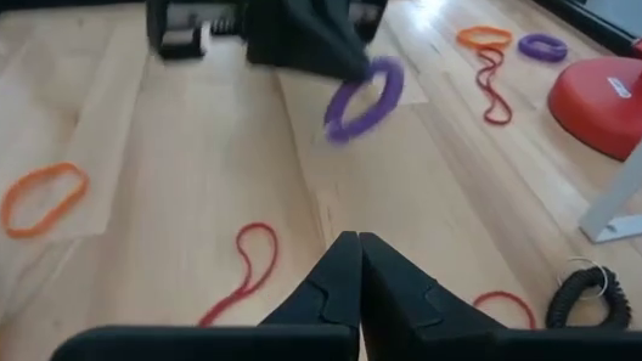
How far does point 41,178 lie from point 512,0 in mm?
608

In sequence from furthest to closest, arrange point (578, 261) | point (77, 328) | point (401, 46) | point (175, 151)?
point (401, 46), point (175, 151), point (578, 261), point (77, 328)

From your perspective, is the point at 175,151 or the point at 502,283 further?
the point at 175,151

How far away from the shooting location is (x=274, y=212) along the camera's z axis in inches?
10.82

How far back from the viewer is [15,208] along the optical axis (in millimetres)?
277

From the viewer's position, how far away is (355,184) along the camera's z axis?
29.5 centimetres

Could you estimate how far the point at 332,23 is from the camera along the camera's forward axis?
24.2 centimetres

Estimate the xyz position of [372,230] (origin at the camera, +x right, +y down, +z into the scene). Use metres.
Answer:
(0.035, 0.033, 0.264)

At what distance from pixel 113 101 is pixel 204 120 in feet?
0.320

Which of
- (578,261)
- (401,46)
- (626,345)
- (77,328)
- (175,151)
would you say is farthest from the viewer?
(401,46)

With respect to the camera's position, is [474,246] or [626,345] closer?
[626,345]

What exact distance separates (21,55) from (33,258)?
302 millimetres

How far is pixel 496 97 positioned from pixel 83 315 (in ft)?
1.235

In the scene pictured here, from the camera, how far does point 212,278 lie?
0.781 ft

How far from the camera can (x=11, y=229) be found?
0.264m

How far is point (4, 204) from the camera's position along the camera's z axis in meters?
0.279

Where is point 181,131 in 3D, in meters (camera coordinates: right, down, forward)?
(-0.119, -0.042, 0.339)

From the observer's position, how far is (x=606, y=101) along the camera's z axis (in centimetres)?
32.8

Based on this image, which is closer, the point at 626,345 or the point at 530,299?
the point at 626,345

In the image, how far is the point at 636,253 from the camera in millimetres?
250

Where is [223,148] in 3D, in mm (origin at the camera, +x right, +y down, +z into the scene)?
(-80, -26, 323)

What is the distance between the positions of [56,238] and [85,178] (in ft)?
0.187

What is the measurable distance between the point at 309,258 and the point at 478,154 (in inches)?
6.62
